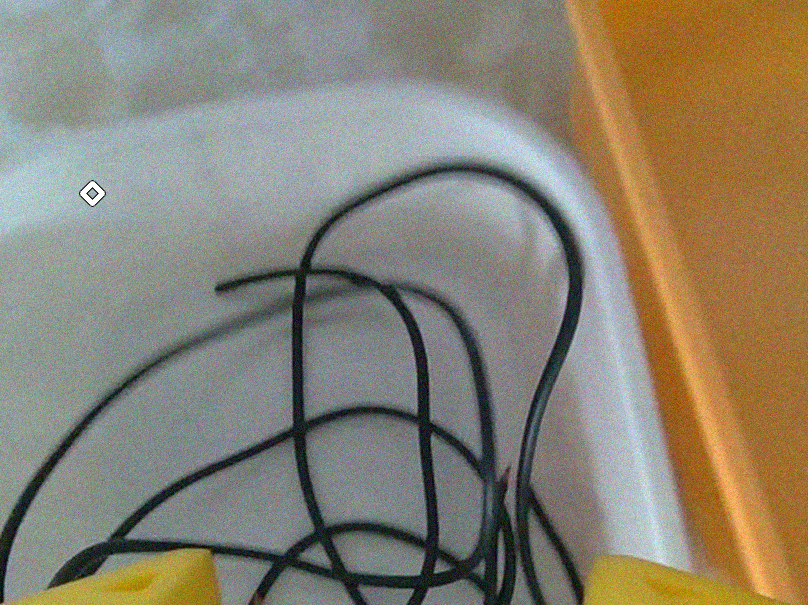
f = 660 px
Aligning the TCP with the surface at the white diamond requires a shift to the left.
